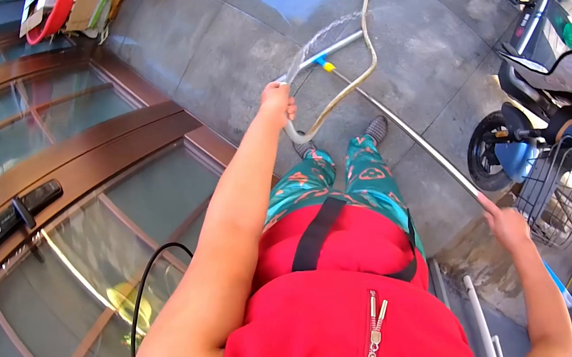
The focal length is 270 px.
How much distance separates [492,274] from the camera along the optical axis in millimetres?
1410

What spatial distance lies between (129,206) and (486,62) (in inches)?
82.49

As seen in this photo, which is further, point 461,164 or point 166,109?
point 166,109

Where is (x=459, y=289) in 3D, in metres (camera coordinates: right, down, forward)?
(1.083, 0.717, 1.372)

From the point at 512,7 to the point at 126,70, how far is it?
2.288 metres

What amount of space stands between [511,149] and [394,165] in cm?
58.9

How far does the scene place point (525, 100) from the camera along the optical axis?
2.355 feet

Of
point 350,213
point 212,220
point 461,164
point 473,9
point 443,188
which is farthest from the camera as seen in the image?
point 443,188

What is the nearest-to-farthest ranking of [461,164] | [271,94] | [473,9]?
[271,94], [473,9], [461,164]

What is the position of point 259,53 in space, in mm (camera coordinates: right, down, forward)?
(-146, -603, 1226)

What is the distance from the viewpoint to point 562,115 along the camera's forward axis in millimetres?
501

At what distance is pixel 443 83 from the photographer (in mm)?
1063

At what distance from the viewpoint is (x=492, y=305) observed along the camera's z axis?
144.8cm

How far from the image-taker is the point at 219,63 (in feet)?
4.281

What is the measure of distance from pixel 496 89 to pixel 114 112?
6.250 ft

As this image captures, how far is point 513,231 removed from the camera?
15.38 inches

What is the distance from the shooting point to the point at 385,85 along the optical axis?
112.6 centimetres

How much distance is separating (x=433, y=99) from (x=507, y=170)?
1.619ft

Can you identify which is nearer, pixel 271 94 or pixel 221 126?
pixel 271 94

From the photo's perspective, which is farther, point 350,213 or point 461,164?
point 461,164

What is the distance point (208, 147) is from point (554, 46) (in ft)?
5.392

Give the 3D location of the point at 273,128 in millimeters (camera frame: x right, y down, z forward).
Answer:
(-24, -86, 468)

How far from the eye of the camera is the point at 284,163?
1327 mm
